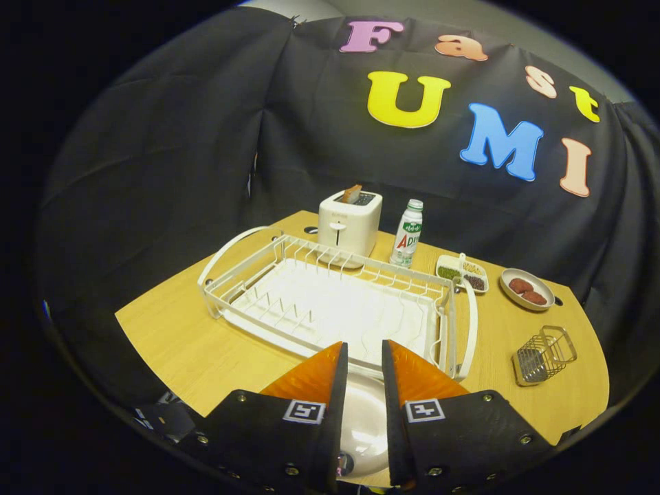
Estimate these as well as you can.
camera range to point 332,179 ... 827 mm
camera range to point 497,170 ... 609 mm
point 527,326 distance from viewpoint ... 328 mm
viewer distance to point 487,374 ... 244 mm
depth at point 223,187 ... 773 mm
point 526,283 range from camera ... 462 mm
